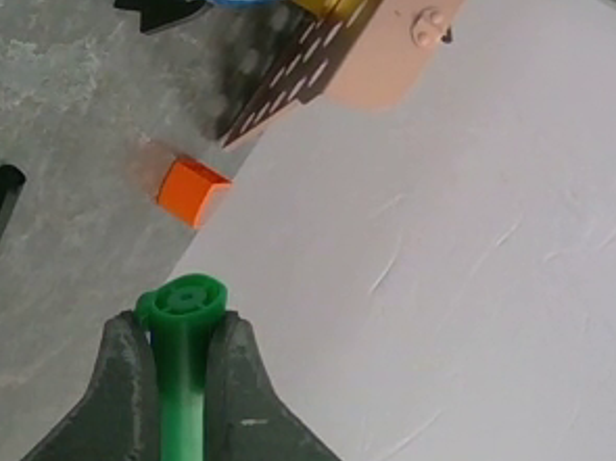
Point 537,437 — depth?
approximately 0.846 meters

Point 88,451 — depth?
approximately 0.088 meters

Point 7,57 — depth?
approximately 0.310 meters

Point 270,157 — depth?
approximately 0.874 meters

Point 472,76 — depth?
approximately 0.906 meters

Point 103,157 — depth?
approximately 0.467 meters

